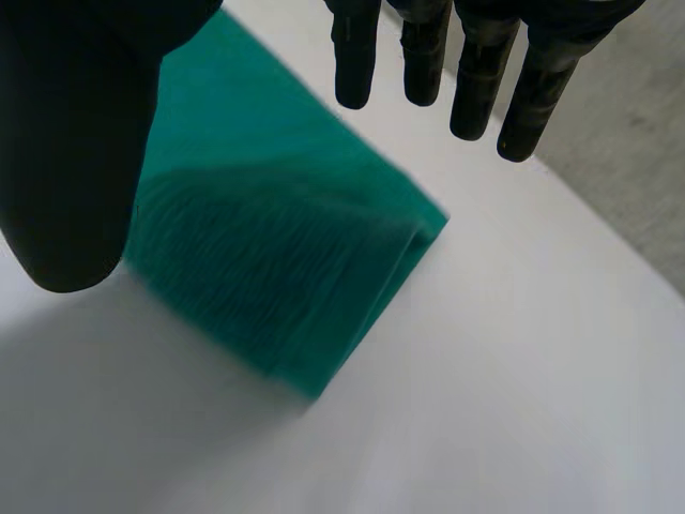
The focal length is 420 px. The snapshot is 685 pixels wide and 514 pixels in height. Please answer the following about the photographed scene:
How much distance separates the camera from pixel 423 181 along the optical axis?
413mm

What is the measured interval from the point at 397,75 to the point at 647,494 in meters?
0.448

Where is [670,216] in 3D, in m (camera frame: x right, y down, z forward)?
(0.423, -0.047, 0.532)

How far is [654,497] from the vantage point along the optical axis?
252mm

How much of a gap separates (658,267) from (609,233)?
8.4cm

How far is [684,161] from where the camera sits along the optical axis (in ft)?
1.649

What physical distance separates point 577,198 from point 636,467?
1.288 ft

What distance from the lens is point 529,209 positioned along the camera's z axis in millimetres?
487

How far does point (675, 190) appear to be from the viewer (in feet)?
1.698

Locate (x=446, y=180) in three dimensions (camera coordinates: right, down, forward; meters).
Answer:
(0.111, -0.075, 0.434)

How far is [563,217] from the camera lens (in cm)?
51.7

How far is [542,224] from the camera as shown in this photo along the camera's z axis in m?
0.479

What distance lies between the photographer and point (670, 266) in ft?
1.818

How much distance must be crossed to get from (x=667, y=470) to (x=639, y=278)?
0.299m

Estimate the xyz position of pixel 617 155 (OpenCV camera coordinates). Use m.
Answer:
(0.354, -0.124, 0.532)

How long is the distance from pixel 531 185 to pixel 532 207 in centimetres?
4.3

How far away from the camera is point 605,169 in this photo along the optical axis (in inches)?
21.47

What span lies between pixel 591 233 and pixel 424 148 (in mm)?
254
